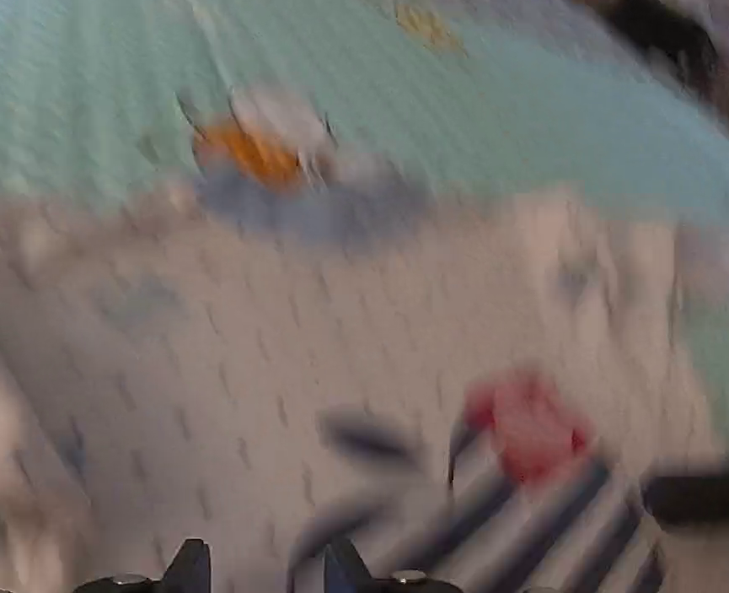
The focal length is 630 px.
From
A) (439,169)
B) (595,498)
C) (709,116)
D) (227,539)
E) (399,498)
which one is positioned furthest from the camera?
(709,116)

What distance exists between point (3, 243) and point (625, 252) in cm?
35.0

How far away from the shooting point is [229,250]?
0.259 meters

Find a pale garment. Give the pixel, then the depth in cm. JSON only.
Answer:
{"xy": [240, 353], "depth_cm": 22.4}

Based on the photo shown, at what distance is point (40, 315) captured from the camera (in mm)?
202

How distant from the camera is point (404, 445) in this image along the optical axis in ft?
0.729

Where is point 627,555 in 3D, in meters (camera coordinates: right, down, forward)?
(0.112, 0.100, 0.226)

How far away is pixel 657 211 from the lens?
0.496 m

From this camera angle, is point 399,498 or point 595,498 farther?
point 595,498

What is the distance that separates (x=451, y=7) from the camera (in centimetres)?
73.1

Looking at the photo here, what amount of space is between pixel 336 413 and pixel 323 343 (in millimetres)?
32

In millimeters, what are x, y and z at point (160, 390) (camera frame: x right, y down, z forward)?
(-68, 31, 201)

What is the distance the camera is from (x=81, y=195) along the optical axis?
257 millimetres

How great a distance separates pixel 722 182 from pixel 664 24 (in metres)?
1.210

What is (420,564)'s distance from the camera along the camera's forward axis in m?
0.191

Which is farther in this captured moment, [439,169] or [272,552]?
[439,169]

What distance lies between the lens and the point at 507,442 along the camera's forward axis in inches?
9.56

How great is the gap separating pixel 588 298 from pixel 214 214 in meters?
0.199
